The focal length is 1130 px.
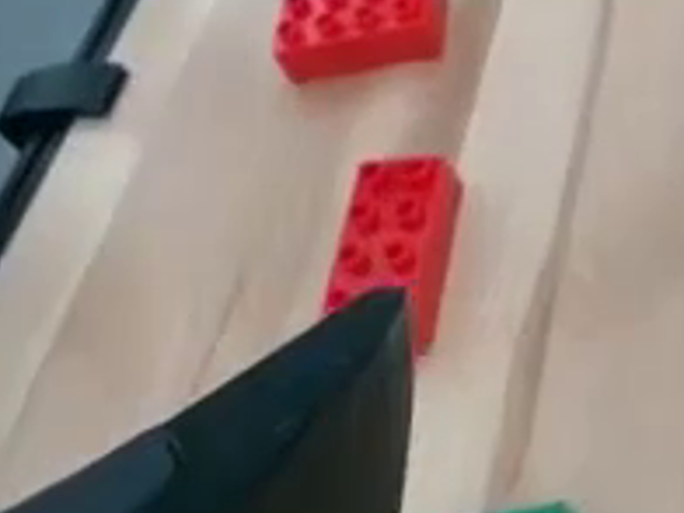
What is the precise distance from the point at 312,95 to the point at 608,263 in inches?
5.97

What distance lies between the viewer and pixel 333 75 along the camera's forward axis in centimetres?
44.3

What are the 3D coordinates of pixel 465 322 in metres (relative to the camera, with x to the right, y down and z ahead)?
(0.040, 0.021, 0.357)

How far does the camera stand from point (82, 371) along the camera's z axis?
41.8 cm

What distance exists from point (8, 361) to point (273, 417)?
37.3cm

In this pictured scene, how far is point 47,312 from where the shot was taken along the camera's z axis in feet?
1.452

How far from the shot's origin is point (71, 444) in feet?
1.318

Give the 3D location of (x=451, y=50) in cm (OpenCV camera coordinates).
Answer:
(4.2, -7.8, 42.6)

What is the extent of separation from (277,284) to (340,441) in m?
0.317

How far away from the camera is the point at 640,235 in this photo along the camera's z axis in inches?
13.59

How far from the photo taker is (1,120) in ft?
1.692

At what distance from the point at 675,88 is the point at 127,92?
23.8cm

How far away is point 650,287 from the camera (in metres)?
0.334

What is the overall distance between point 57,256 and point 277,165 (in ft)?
0.303

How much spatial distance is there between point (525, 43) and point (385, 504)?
0.336 meters

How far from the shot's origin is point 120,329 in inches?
16.55

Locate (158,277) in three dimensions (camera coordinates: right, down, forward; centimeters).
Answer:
(-6.3, 0.6, 42.6)

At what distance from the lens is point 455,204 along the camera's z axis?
0.379 m
